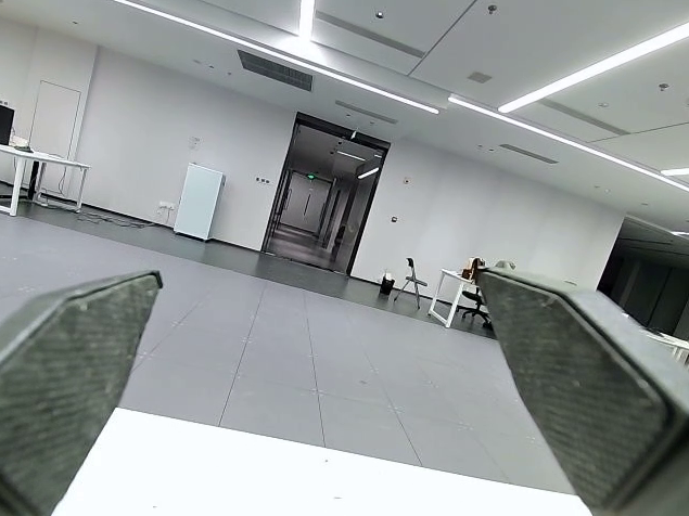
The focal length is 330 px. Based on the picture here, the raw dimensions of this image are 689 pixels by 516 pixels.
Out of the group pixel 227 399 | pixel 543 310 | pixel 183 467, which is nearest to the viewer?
pixel 543 310

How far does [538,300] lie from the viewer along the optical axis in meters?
0.07

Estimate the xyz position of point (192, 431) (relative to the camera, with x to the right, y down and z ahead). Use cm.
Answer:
(-17.8, 20.5, 37.7)

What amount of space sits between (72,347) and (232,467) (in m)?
0.36

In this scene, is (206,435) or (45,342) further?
(206,435)

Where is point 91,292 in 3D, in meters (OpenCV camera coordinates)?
(-0.051, 0.007, 0.064)

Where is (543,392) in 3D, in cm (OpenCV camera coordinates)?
(4.2, 2.9, 7.0)

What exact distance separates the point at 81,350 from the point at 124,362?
0.051 ft

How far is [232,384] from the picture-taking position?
1.85 meters

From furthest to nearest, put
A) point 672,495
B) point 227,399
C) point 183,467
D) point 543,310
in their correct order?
1. point 227,399
2. point 183,467
3. point 543,310
4. point 672,495

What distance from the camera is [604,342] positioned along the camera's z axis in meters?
0.06

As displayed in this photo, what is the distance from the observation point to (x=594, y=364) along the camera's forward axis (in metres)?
0.06

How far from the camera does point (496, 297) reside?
0.09 m

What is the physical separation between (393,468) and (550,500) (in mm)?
233

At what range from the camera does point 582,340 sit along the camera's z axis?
0.06 m

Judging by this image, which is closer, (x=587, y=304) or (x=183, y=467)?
(x=587, y=304)

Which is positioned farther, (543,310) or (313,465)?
(313,465)

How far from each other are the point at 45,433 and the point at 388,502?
0.41 m

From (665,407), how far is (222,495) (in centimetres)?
37.7

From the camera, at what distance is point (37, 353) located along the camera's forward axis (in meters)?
0.05

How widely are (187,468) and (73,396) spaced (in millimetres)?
349

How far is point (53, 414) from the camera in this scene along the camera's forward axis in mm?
55

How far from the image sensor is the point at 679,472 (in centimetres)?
4.5
